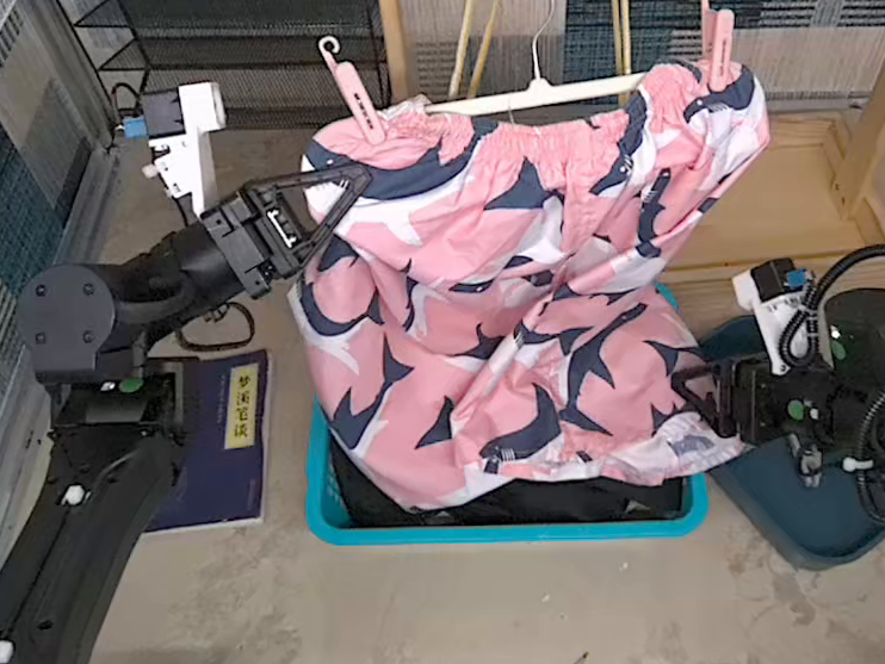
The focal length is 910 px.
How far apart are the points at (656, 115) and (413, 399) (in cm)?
32.2
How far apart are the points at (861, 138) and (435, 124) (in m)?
0.588
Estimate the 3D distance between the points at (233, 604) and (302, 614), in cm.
6.7
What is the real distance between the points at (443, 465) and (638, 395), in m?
0.191
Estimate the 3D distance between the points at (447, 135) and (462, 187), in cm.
3.8
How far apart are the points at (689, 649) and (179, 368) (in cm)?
52.4
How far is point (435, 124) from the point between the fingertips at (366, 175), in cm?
5.9
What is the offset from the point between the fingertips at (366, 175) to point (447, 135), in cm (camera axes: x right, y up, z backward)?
5.6, 2.8, 0.1
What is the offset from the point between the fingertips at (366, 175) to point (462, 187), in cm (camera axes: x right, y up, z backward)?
6.5, -0.8, -0.6
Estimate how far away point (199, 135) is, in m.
0.586
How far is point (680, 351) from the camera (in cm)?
84.7
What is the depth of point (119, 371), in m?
0.543
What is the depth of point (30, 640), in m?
0.438
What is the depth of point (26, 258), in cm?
108.1
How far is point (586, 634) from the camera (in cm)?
82.0
